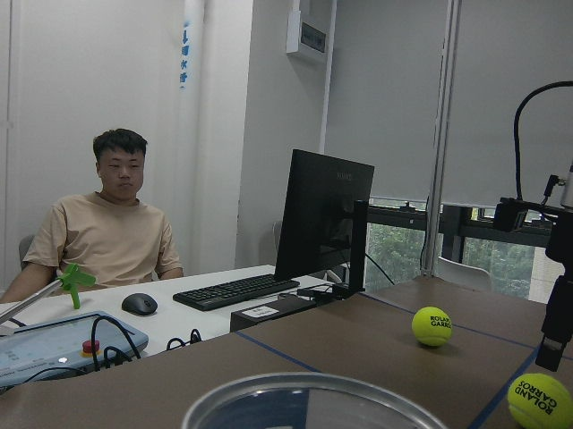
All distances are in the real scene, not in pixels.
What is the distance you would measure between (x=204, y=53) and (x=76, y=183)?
106.4 centimetres

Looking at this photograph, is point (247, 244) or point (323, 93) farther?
point (323, 93)

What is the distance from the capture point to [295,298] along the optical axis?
1.091 metres

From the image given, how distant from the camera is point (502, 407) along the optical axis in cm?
54.4

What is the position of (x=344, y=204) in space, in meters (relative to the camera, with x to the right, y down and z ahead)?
(0.166, -0.035, 1.195)

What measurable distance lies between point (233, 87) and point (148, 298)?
5.213 ft

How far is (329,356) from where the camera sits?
66.1cm

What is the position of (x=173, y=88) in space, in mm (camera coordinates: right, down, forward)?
(-701, -790, 2572)

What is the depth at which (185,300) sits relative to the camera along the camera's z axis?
1175 mm

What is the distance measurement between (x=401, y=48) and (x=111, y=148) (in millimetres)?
1822

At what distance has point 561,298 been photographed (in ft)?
1.402

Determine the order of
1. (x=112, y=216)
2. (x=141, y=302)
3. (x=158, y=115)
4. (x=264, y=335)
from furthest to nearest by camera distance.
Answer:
1. (x=158, y=115)
2. (x=112, y=216)
3. (x=141, y=302)
4. (x=264, y=335)

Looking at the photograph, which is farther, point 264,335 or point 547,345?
point 264,335

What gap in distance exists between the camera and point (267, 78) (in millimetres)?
2423

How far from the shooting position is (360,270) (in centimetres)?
114.0

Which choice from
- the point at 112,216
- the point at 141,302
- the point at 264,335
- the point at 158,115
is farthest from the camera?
the point at 158,115

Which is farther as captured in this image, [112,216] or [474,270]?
[474,270]

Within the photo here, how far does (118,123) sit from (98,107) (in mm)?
140

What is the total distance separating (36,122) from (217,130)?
936 mm

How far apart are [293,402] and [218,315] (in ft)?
2.055

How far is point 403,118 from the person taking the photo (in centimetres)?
252.0

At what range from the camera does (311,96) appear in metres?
2.736

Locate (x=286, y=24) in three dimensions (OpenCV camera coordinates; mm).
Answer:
(2, -1152, 2492)
